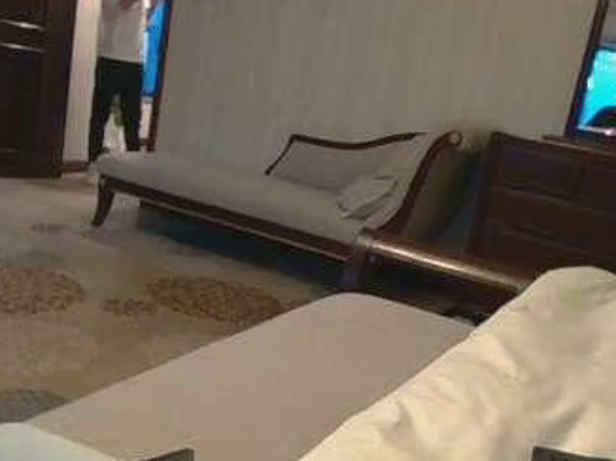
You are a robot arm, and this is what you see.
Judging by depth only, is pixel (235, 19) nearer to the viewer than pixel (503, 407)? Yes or no? Answer: no
Which object, pixel (579, 242) or pixel (435, 4), has more distance to the camera? Answer: The farther one is pixel (435, 4).
Depth to pixel (348, 131), please. Roughly is fine. Answer: Close to 4.0 m.
Is the separation between pixel (446, 191) and the camera under 5.3 m? Yes or no? Answer: yes
How far is pixel (193, 409) from me, looking through this camera? Roughly is fine. Answer: I'd estimate 1.1 m.
how far apart pixel (503, 407) and pixel (193, 409)
Roughly is fine. Answer: Best guess: 0.5 m.
Distance between pixel (579, 242) and pixel (446, 191) please
Roughly is fine. Answer: 0.6 m or so.
